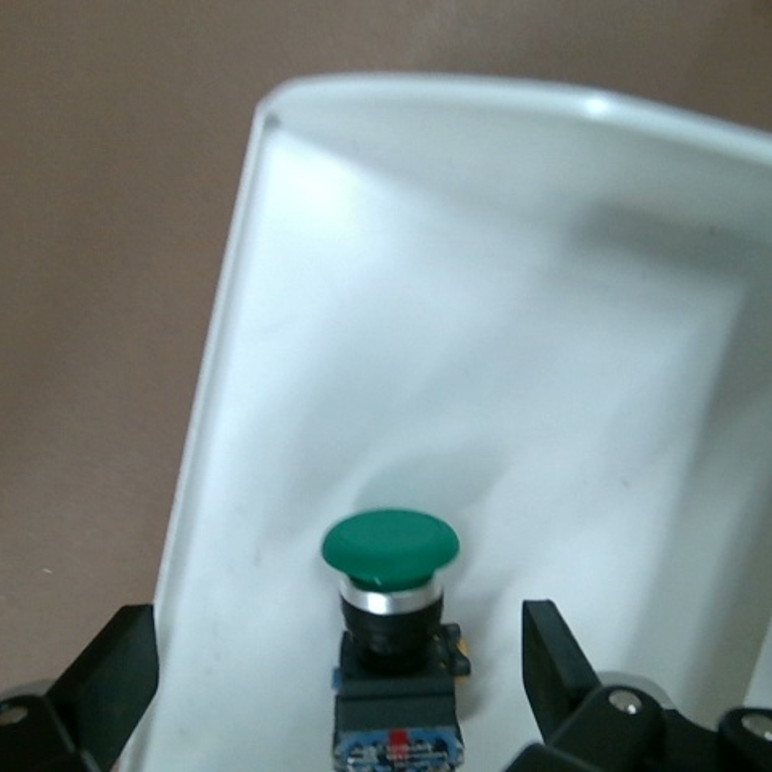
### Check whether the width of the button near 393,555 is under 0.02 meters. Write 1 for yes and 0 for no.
0

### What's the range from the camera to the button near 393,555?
The z-distance from the camera to the button near 393,555 is 17.3 centimeters.

